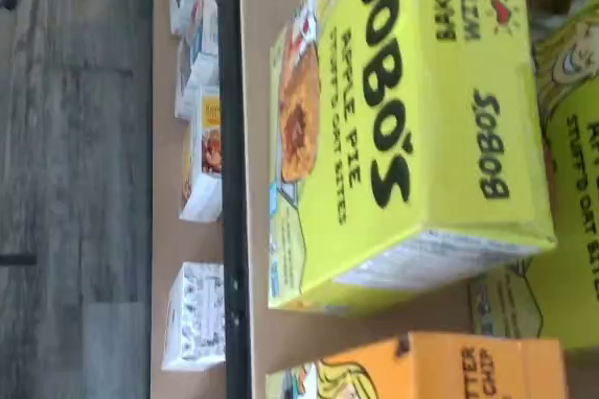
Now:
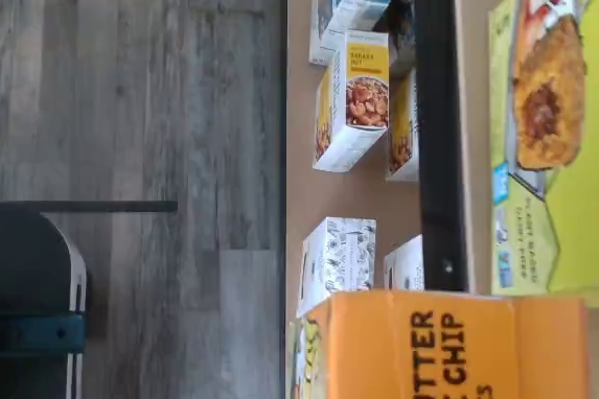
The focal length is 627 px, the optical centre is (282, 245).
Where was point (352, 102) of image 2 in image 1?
[208, 152]
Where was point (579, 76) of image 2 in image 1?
[317, 93]
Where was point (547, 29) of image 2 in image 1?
[300, 56]
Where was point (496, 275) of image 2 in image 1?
[270, 286]
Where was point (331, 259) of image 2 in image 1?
[188, 305]
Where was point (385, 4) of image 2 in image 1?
hidden
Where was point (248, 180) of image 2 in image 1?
[114, 231]
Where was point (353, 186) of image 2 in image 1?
[220, 236]
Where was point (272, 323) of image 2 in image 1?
[138, 377]
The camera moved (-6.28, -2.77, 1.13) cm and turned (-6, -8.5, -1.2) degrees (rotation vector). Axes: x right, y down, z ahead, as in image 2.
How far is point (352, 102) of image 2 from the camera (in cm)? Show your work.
In image 1: (208, 152)
Lens distortion: small
Without the rotation = (208, 152) rotated by (6, 8.5, 1.2) degrees = (304, 84)
Disparity in x = 304 - 352 = -48 px
Pixels from centre = 304 - 282 = 22 px
Depth = (focal length · move right - pixels from centre · move ahead) / disparity = (627 · (-6.28) - 22 · 1.13) / (-48) = (-3937.56 - 24.86) / (-48) = -3962.42 / (-48) = 82.6 cm
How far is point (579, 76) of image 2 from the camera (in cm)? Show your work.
In image 1: (317, 93)
Lens distortion: small
Without the rotation = (317, 93) rotated by (6, 8.5, 1.2) degrees = (419, 19)
Disparity in x = 419 - 579 = -160 px
Pixels from centre = 419 - 282 = 137 px
Depth = (focal length · move right - pixels from centre · move ahead) / disparity = (627 · (-6.28) - 137 · 1.13) / (-160) = (-3937.56 - 154.81) / (-160) = -4092.37 / (-160) = 25.6 cm
